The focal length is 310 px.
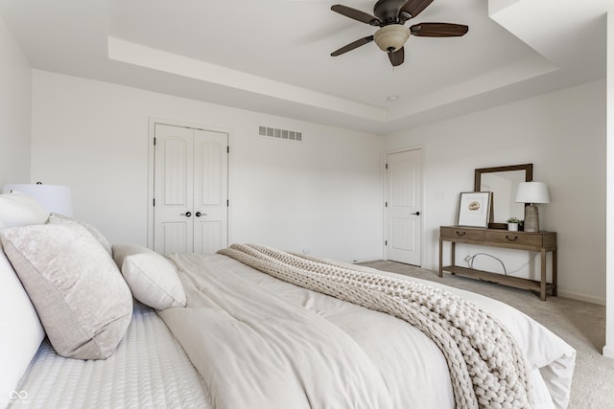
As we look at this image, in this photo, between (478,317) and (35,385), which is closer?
(35,385)

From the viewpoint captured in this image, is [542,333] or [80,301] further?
[542,333]

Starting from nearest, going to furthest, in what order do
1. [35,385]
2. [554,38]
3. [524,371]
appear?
[35,385] < [524,371] < [554,38]

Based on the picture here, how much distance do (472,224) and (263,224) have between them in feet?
9.68

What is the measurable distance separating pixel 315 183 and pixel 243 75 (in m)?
2.03

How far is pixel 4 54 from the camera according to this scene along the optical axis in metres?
2.30

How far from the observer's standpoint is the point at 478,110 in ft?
14.3

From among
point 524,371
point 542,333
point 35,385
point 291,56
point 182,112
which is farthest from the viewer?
point 182,112

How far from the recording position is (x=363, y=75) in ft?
12.0

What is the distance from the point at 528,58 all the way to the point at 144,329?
4075 mm

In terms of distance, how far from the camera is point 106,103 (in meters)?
3.44

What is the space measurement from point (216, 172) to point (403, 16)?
2.83 m

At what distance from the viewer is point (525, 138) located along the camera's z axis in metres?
3.90

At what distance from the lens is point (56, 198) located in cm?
230

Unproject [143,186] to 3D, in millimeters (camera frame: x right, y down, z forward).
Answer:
(-1933, -215, 3660)

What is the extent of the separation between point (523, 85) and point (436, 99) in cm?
97

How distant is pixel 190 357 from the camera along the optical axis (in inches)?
33.5

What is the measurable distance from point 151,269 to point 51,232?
342 millimetres

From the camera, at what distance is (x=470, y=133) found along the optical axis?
14.6 feet

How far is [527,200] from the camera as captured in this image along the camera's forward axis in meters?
3.51

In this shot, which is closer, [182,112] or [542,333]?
[542,333]

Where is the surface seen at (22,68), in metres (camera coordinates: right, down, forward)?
(-2.54, -1.22, 2.77)

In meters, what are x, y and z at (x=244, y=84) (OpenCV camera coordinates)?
(-0.73, -1.40, 3.61)
